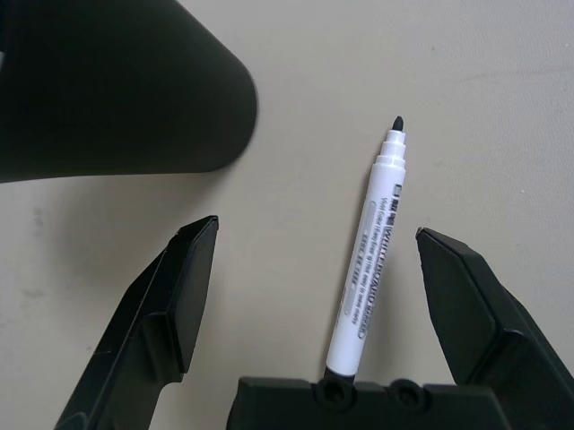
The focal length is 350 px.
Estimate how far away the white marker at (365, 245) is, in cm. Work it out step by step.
Real size ≈ 1.4 cm
Endpoints: (355, 243), (386, 251)
Apparent size = √((386 − 355)² + (251 − 243)²) = 32 px
Distance from the camera = focal length × real size ÷ apparent size = 350 × 1.4 ÷ 32 = 15.3 cm
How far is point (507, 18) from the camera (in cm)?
13.1
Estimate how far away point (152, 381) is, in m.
0.081
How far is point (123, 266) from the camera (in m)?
0.199
